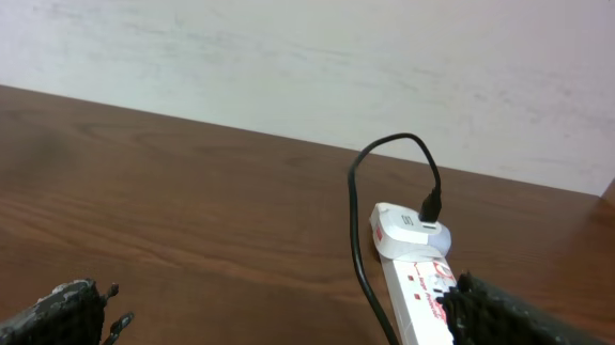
Query: How far is the white adapter at pixel (412, 241) from where the picture was taken?
Options: 82 millimeters | 168 millimeters | 344 millimeters | 705 millimeters
Result: 344 millimeters
Query: how far is the white adapter at pixel (412, 241) off the gripper centerline, left or right?
Options: left by 140 millimeters | right by 140 millimeters
Result: right by 140 millimeters
